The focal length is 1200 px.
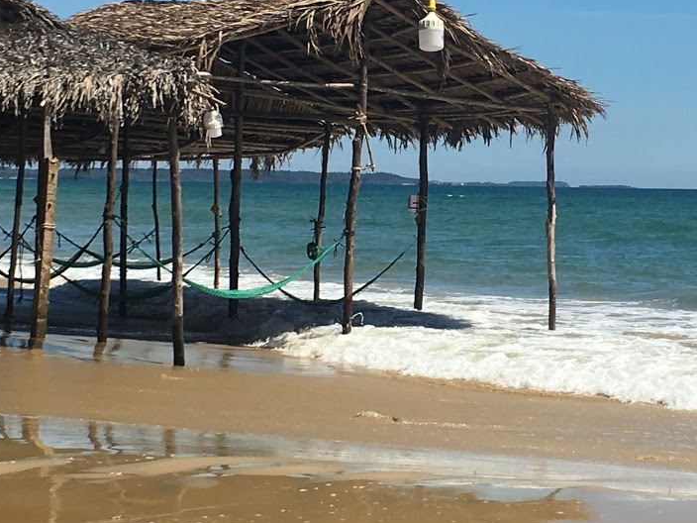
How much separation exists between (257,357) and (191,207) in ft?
107

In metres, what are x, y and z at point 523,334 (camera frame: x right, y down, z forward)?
(1.97, 0.82, 13.47)

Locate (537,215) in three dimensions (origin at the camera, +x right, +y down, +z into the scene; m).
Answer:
(8.90, -2.17, 56.19)

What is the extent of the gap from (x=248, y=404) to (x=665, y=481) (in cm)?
295

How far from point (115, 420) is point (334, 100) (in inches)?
307

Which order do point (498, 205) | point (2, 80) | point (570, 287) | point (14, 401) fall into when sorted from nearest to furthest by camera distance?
point (14, 401) < point (2, 80) < point (570, 287) < point (498, 205)

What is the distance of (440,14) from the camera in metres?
11.2

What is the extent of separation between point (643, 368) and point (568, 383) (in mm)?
646

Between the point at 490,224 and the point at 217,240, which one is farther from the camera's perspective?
the point at 490,224

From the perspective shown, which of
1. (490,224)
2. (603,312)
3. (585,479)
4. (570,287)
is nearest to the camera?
(585,479)

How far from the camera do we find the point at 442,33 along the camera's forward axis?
10.1 m

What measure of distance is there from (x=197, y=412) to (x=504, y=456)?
1954 mm

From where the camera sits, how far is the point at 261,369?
998cm

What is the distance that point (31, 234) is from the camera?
2920 centimetres

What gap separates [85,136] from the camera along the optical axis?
14237 mm

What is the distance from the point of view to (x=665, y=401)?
890 centimetres

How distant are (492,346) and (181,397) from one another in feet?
14.2

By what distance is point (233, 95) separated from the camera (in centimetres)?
1216

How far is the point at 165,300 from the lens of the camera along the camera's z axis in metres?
16.5

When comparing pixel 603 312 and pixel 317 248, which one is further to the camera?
pixel 603 312

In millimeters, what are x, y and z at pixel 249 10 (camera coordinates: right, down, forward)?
(-894, -2302, 11109)

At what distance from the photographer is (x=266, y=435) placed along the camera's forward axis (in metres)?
6.65
